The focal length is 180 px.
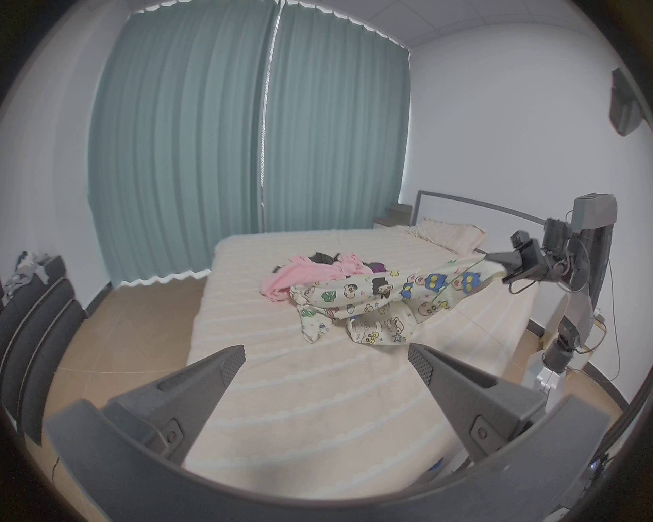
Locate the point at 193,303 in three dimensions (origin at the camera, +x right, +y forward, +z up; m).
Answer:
(-0.995, 1.116, -0.321)

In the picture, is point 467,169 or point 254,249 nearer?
point 254,249

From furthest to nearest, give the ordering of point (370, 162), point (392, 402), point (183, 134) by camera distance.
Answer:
1. point (370, 162)
2. point (183, 134)
3. point (392, 402)

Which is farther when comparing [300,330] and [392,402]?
[300,330]

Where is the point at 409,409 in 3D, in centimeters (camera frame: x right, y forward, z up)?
(16.8, 26.5, -29.7)

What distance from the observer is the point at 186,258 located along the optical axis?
1.371 metres

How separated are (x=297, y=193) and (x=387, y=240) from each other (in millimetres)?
920

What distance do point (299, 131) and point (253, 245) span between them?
43.57 inches

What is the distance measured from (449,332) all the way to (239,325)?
64.4cm

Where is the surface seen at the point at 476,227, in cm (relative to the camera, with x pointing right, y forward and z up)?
(136.6, 126.7, 30.2)

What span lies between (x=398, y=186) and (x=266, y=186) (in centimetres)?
163.4

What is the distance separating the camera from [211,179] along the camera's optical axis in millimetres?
1208

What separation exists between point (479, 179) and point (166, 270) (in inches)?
119.10

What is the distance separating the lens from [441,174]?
5.087 feet

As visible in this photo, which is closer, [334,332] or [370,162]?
[334,332]

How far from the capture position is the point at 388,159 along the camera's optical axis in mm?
1862

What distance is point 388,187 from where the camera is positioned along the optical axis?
2.050 meters

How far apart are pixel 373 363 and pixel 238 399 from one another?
307 mm

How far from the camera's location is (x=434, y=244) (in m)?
1.368

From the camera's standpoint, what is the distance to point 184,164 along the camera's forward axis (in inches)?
41.65

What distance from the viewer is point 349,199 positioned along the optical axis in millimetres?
1837

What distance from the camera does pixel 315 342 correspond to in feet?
1.434

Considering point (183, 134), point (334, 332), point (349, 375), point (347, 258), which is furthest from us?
point (183, 134)
